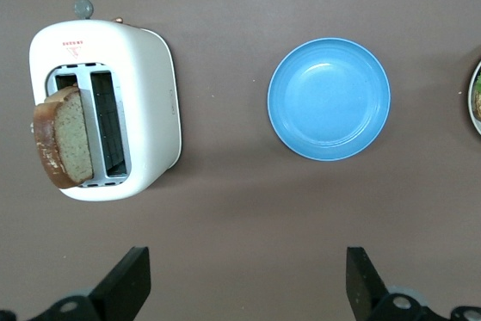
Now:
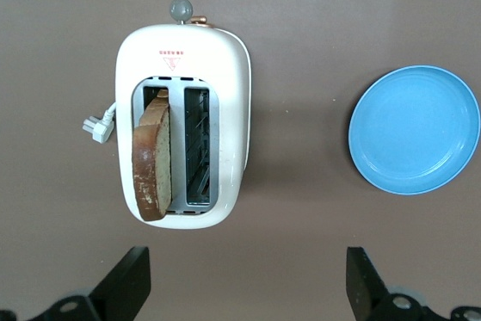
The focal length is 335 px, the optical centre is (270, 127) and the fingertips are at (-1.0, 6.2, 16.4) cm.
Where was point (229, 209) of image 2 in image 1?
[149, 178]
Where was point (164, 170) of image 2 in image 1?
[76, 143]
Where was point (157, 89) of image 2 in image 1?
[69, 79]
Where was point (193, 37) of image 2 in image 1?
[91, 28]
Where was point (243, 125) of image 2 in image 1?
[159, 104]
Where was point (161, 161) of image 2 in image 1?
[68, 134]
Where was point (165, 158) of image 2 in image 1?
[77, 134]
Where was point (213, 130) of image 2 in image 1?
[120, 107]
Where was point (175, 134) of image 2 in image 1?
[87, 115]
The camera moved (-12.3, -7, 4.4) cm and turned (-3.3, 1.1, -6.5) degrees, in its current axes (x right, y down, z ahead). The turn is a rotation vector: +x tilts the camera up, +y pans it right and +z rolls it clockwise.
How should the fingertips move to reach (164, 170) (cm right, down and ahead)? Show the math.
Same point in image 1: (76, 143)
Lens distortion: small
Corrected for the turn = (76, 143) rotated by (3.3, -1.1, 6.5) degrees = (68, 101)
Parallax in x = 68 - 164 = -96 px
Pixels from centre = 68 - 270 = -202 px
Depth = (focal length * move right - pixels from centre * move ahead) / parallax = (335 * (-12.3) - (-202) * 4.4) / (-96) = (-4120.5 - (-888.8)) / (-96) = -3231.7 / (-96) = 33.7 cm
Right of the camera = (x - centre x) * depth / focal length = (164 - 270) * 33.7 / 335 = -10.7 cm
Down from the camera = (y - centre y) * depth / focal length = (170 - 127) * 33.7 / 335 = 4.3 cm
From the fingertips = (right, down, depth) - fingertips = (-10.7, 4.3, 33.7) - (-1.0, 6.2, 16.4) = (-9.7, -1.9, 17.3) cm
Between the fingers? no
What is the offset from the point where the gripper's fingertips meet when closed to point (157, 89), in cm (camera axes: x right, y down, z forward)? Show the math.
Same point in image 1: (69, 79)
Lens distortion: small
Corrected for the turn = (69, 79) rotated by (3.3, -1.1, 6.5) degrees = (66, 35)
Parallax in x = 66 - 157 = -91 px
Pixels from centre = 66 - 270 = -204 px
Depth = (focal length * move right - pixels from centre * move ahead) / parallax = (335 * (-12.3) - (-204) * 4.4) / (-91) = (-4120.5 - (-897.6)) / (-91) = -3222.9 / (-91) = 35.4 cm
Right of the camera = (x - centre x) * depth / focal length = (157 - 270) * 35.4 / 335 = -11.9 cm
Down from the camera = (y - centre y) * depth / focal length = (89 - 127) * 35.4 / 335 = -4.0 cm
From the fingertips = (right, down, depth) - fingertips = (-11.9, -4.0, 35.4) - (-1.0, 6.2, 16.4) = (-10.9, -10.2, 19.0) cm
Between the fingers? no
